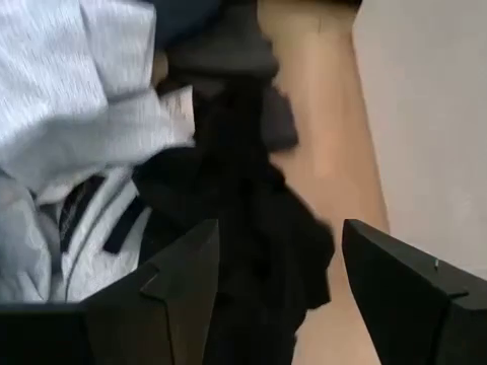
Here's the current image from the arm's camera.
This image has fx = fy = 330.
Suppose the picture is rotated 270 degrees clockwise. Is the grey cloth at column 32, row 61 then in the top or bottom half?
bottom

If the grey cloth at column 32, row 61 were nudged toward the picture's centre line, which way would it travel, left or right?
right

